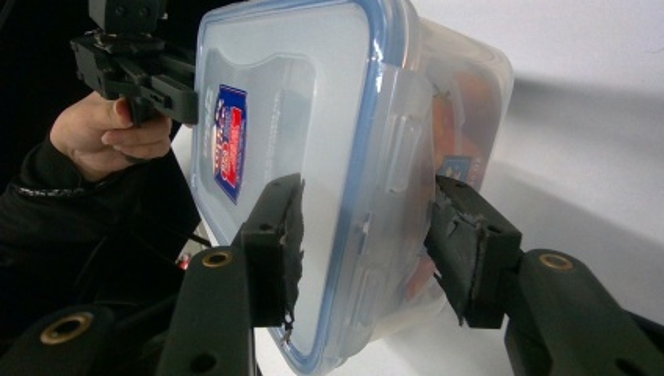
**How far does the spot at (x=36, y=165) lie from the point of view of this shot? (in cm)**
approximately 33.9 centimeters

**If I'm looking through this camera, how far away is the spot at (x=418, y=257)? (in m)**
approximately 0.105 meters

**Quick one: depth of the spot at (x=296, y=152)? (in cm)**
approximately 11.1 centimeters

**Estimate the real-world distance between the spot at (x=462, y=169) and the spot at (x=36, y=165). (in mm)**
approximately 407 millimeters

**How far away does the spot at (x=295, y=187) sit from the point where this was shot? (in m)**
approximately 0.095 meters

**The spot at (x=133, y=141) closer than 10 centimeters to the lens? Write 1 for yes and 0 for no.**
0

